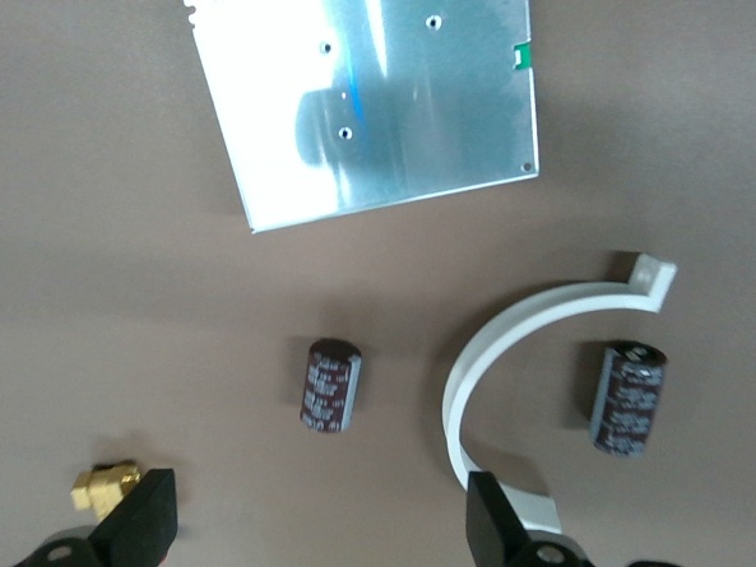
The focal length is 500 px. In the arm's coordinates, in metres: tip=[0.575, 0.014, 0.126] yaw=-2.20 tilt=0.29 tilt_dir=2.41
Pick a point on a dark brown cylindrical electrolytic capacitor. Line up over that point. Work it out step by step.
Dark brown cylindrical electrolytic capacitor: pixel (335, 359)
Spot straight below the gripper: (340, 336)
Error right in the image: about -0.001 m
Error up in the image: about -0.005 m
Image right, in the arm's axes = (cos(yaw), sin(yaw)) = (cos(-2.20), sin(-2.20)) = (-0.589, -0.808)
Image up, in the arm's axes = (-sin(yaw), cos(yaw)) = (0.808, -0.589)
Move = error right * image right + error up * image up = -0.001 * (-0.589, -0.808) + (-0.005) * (0.808, -0.589) = (-0.003, 0.004) m
Goal = tip + move = (0.575, 0.014) + (-0.003, 0.004) = (0.572, 0.018) m
Distance to move = sqrt((-0.003)^2 + 0.004^2) = 0.005 m
Lined up already (within 0.02 m)? 0.005 < 0.02, so yes
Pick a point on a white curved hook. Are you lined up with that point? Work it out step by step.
White curved hook: pixel (644, 293)
Spot straight below the gripper: (340, 336)
Error right in the image: about 0.157 m
Error up in the image: about 0.031 m
Image right, in the arm's axes = (cos(yaw), sin(yaw)) = (cos(-2.20), sin(-2.20)) = (-0.589, -0.808)
Image up, in the arm's axes = (-sin(yaw), cos(yaw)) = (0.808, -0.589)
Move = error right * image right + error up * image up = 0.157 * (-0.589, -0.808) + 0.031 * (0.808, -0.589) = (-0.067, -0.145) m
Goal = tip + move = (0.575, 0.014) + (-0.067, -0.145) = (0.508, -0.131) m
Distance to move = sqrt((-0.067)^2 + (-0.145)^2) = 0.160 m
Lined up (within 0.02 m)? 0.160 >= 0.02, so no
